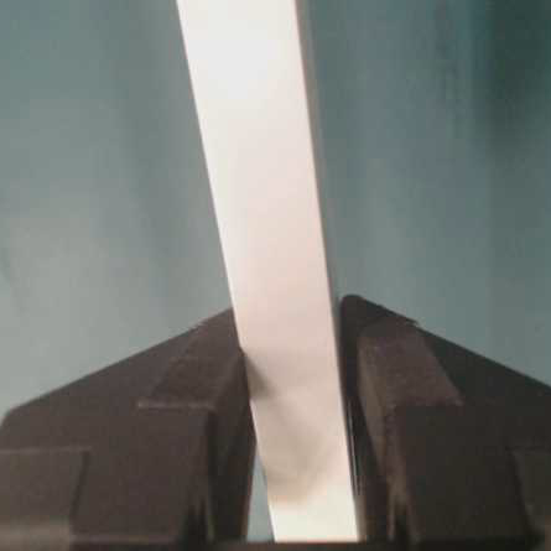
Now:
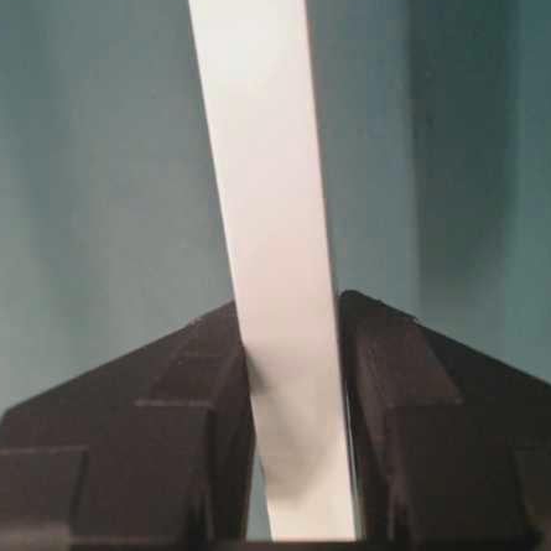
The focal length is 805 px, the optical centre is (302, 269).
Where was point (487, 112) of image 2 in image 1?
[499, 68]
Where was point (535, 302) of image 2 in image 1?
[546, 229]
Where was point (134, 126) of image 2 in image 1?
hidden
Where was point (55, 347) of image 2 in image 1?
[153, 276]
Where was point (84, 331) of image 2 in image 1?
[178, 262]
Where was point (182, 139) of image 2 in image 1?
hidden
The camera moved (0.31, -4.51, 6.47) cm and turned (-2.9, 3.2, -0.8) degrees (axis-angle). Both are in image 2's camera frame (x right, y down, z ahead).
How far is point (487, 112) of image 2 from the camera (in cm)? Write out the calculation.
In image 1: (499, 68)
Lens distortion: small
With the camera's turn undone = (499, 68) rotated by (2.9, -3.2, 0.8) degrees = (457, 29)
Disparity in y = 29 − 112 = -83 px
Pixels from centre = 29 − 269 = -240 px
Depth = (focal length × move down − pixels from centre × move ahead) / disparity = (805 × (-4.51) − (-240) × 6.47) / (-83) = (-3630.55 − (-1552.8)) / (-83) = -2077.75 / (-83) = 25.0 cm
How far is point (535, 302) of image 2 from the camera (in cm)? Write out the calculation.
In image 1: (546, 229)
Lens distortion: small
With the camera's turn undone = (546, 229) rotated by (2.9, -3.2, 0.8) degrees = (499, 192)
Disparity in y = 192 − 302 = -110 px
Pixels from centre = 192 − 269 = -77 px
Depth = (focal length × move down − pixels from centre × move ahead) / disparity = (805 × (-4.51) − (-77) × 6.47) / (-110) = (-3630.55 − (-498.19)) / (-110) = -3132.36 / (-110) = 28.5 cm
